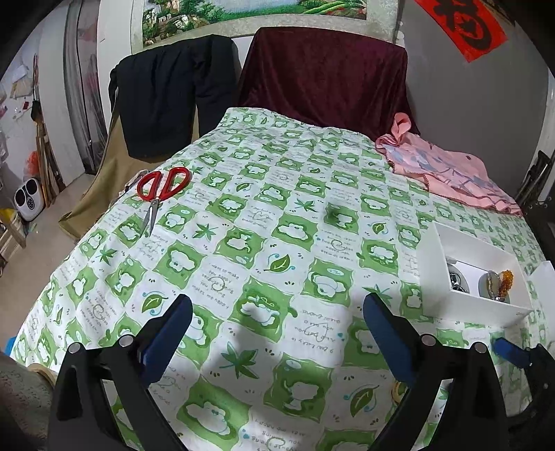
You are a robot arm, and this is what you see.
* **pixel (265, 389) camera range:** 120 mm
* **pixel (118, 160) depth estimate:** 651 mm
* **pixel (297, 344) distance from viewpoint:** 146 mm
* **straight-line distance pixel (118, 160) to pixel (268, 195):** 788 mm
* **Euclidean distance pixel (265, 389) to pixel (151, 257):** 166 mm
